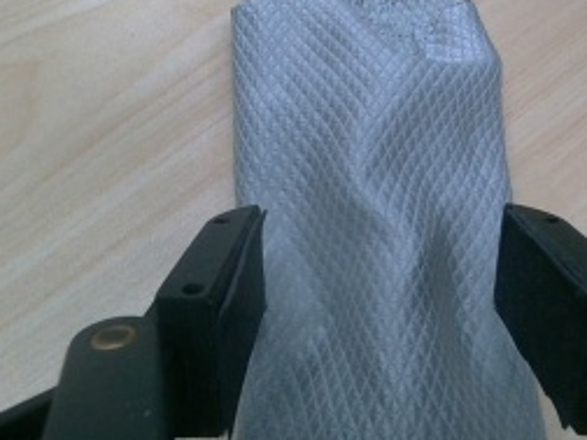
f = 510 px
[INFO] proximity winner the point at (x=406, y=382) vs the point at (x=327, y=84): The point at (x=406, y=382).
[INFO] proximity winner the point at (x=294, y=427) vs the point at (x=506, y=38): The point at (x=294, y=427).
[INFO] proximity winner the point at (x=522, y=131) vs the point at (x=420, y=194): The point at (x=420, y=194).
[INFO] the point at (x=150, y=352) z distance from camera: 2.5 inches.
